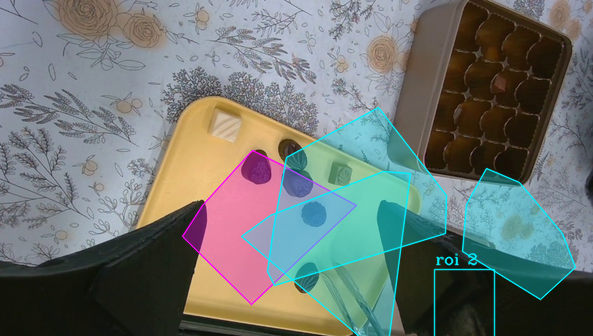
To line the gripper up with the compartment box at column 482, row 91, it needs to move 21 centimetres right.
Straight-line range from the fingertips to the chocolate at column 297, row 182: 17 centimetres.
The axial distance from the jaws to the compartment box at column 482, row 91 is 21 centimetres.
